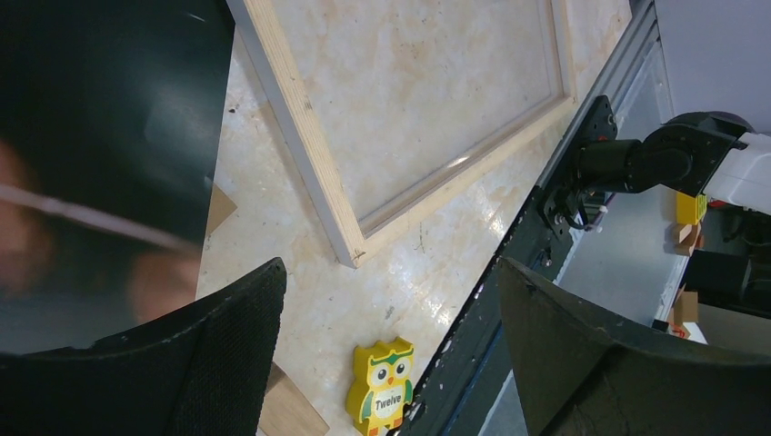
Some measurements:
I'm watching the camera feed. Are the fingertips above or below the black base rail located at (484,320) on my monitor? above
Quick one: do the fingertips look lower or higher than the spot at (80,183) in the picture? lower
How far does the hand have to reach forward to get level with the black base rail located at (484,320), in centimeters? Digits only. 10.1
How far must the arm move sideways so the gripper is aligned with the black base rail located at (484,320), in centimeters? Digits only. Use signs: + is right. +9.5
